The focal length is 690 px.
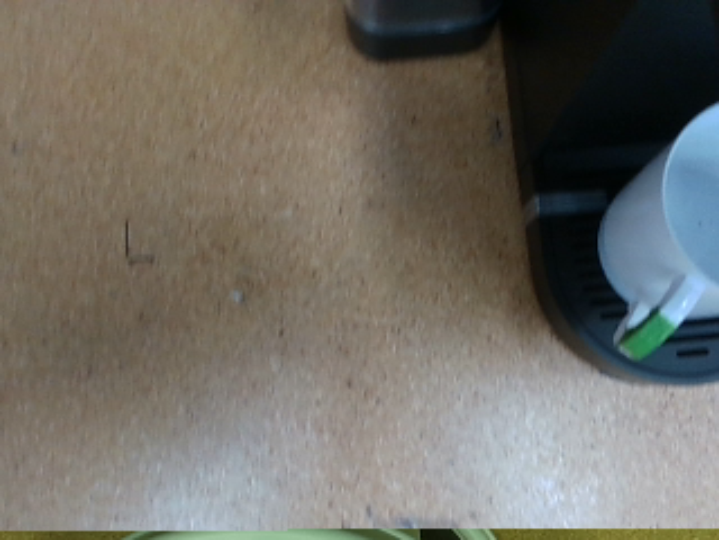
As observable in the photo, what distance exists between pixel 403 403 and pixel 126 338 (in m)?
0.138

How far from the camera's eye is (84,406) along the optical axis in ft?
1.085

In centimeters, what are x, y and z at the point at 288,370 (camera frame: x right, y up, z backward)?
(-4.0, -4.9, -33.3)

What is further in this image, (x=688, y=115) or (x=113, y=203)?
(x=113, y=203)

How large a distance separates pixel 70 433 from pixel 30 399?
1.02 inches

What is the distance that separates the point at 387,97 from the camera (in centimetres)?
35.5

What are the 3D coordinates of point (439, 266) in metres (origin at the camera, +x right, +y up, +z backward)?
(0.034, 0.001, -0.341)

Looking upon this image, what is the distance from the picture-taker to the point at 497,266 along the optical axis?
1.118 ft

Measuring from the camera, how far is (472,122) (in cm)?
35.3

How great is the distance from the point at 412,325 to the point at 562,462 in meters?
0.095

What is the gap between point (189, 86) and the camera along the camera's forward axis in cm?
35.7

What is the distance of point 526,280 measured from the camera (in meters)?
0.340

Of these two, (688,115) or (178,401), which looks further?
(178,401)

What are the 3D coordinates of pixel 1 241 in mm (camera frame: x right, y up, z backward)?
(-184, 14, -345)

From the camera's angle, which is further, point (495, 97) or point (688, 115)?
point (495, 97)

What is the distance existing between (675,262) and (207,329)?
0.694 ft

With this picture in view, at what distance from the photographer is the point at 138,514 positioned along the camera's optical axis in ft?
1.057

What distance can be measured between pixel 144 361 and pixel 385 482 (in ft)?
0.424

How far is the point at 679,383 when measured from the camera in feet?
1.003

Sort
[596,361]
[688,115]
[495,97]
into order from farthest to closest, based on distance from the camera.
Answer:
[495,97] → [596,361] → [688,115]

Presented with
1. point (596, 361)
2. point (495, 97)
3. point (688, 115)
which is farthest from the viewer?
point (495, 97)

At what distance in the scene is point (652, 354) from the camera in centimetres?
30.5

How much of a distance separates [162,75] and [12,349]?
156 mm
